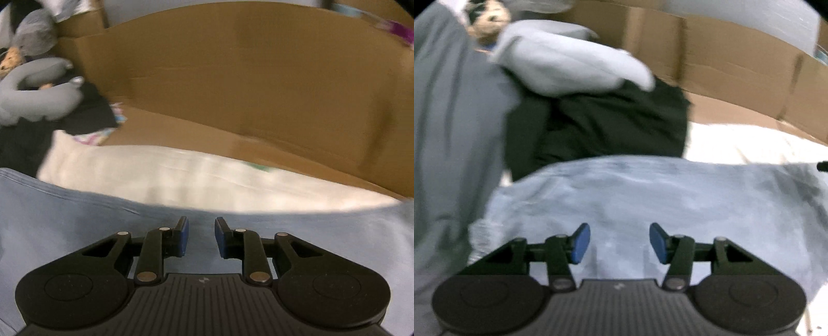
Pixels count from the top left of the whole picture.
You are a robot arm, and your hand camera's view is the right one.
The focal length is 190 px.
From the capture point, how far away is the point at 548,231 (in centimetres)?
22.1

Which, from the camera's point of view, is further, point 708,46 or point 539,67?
point 708,46

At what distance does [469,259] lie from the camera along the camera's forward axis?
0.696 feet

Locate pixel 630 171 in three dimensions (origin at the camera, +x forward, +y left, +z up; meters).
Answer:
(0.255, -0.013, 0.006)

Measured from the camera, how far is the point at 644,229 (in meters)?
0.239

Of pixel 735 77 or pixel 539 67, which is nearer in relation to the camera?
pixel 539 67

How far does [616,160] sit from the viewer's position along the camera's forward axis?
0.260 meters

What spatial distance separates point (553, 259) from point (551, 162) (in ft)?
0.677

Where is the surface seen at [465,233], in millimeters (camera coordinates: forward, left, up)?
(218, 244, -91)

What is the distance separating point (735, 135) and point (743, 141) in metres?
0.024

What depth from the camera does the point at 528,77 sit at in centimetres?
24.3

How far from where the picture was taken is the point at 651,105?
26.0cm

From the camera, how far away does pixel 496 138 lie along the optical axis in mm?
235

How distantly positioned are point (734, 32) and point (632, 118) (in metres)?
0.327

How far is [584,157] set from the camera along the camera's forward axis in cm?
26.8

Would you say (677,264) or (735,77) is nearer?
(677,264)

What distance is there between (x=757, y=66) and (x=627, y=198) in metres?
0.453
